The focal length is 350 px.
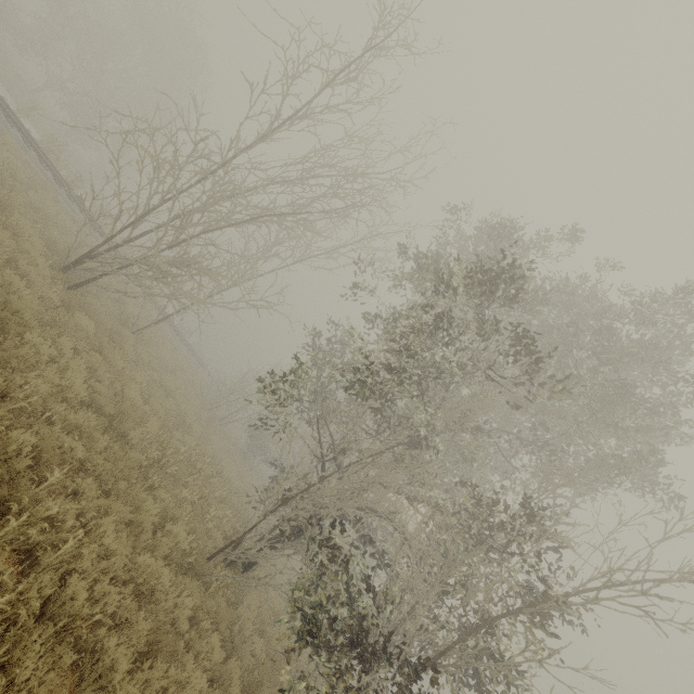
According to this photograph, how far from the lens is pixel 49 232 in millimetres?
12492

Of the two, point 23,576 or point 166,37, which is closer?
point 23,576

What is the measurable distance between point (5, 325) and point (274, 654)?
979 cm

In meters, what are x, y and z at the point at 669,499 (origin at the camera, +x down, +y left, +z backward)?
(4.53, -9.59, -10.31)

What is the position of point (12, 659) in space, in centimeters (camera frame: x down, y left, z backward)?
(272, 291, -301)

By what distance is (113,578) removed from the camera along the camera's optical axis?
17.7 feet

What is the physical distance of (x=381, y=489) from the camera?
27.9 ft

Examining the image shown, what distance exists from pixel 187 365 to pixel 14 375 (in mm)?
21924

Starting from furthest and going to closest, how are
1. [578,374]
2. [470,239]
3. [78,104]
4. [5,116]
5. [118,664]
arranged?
[78,104], [5,116], [470,239], [578,374], [118,664]

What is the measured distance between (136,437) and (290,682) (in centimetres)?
623

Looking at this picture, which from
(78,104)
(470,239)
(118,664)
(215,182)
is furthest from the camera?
(78,104)

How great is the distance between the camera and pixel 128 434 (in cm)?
855

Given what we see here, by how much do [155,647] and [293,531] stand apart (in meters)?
6.28

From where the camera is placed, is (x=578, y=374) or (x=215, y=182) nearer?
(x=578, y=374)

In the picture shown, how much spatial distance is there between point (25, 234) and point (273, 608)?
13.1 meters

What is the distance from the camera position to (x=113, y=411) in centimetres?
821

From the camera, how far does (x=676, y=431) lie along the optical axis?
36.5 feet

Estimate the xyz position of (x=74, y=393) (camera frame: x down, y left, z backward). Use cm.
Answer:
(90, 533, -679)

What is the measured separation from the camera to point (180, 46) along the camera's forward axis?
1321 inches

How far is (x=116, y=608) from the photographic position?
522cm

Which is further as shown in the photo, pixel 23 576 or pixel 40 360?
pixel 40 360

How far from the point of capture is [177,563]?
7.45 m
